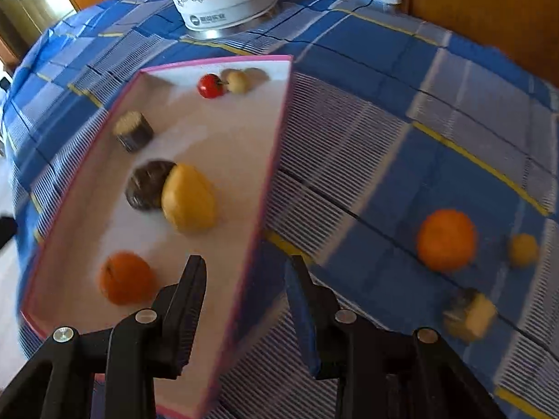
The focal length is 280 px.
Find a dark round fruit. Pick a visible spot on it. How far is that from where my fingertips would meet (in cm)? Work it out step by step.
Where the fingertips would meet: pixel (247, 265), depth: about 12.9 cm
Dark round fruit: pixel (148, 184), depth: about 20.6 cm
Forward = object depth - fingertip depth = 20.6 - 12.9 = 7.7 cm
Right of the fingertips: about -7.4 cm
Down from the fingertips: about -3.9 cm
Straight-line distance = sqrt(forward^2 + right^2 + down^2) = sqrt(7.7^2 + (-7.4)^2 + (-3.9)^2) = 11.4 cm
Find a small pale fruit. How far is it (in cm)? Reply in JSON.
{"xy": [237, 80], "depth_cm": 25.4}
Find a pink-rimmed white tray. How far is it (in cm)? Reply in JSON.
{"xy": [270, 161], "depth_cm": 18.5}
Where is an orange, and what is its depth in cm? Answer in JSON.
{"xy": [126, 278], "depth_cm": 16.4}
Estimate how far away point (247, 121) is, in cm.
24.8
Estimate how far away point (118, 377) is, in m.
0.050
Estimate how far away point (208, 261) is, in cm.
19.1
